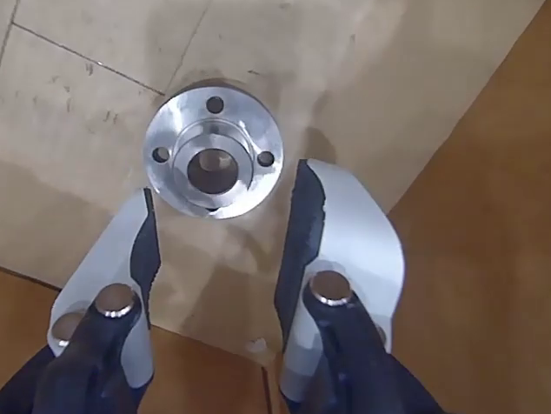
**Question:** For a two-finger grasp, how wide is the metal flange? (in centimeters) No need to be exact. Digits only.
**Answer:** 5

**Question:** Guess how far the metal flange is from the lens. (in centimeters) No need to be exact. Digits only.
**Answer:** 16

